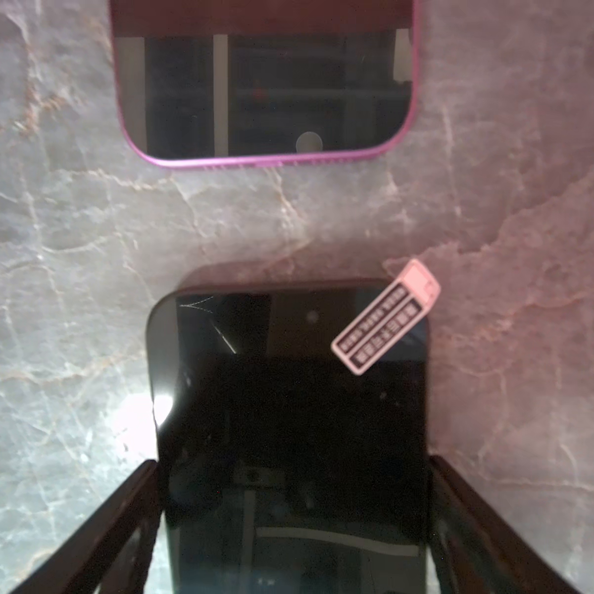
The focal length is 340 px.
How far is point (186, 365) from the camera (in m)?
0.085
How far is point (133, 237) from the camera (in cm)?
9.1
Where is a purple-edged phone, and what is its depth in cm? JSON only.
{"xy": [268, 83], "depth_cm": 7.9}
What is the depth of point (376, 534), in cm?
8.8
